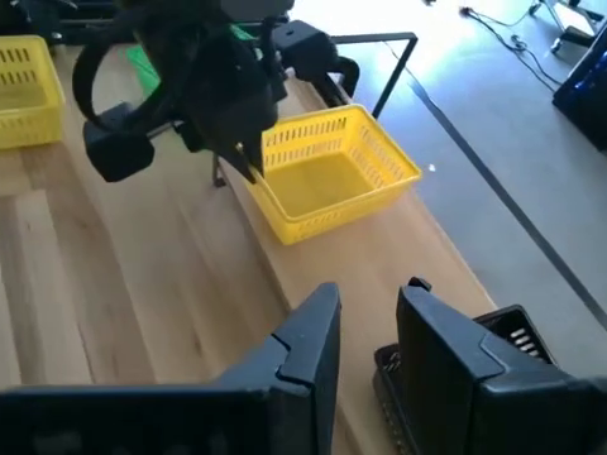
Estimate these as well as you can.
In image space from the wrist cam, does the gripper go up or down toward the black basket at (508, 322)? Answer: down
Left/right offset of the black basket at (508, 322) with respect to the end effector, in millimeters? Just the number. Count right as positive. Answer: +143
what is distance of the black basket at (508, 322) to the camera
Measure in millimeters. Just the number. Answer: 359
